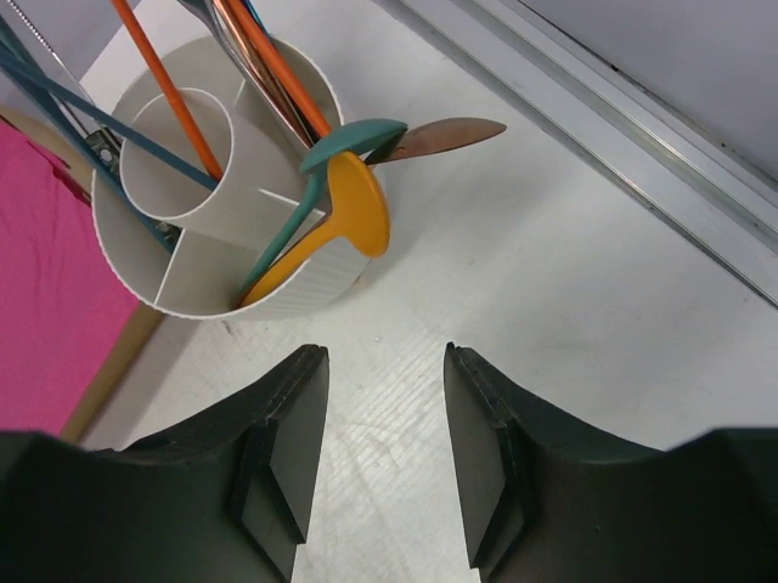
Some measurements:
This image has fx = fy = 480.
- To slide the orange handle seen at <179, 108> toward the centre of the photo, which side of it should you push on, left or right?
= left
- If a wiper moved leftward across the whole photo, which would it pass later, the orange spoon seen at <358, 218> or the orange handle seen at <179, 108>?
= the orange handle
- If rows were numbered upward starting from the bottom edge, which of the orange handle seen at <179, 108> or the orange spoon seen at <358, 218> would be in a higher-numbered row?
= the orange handle
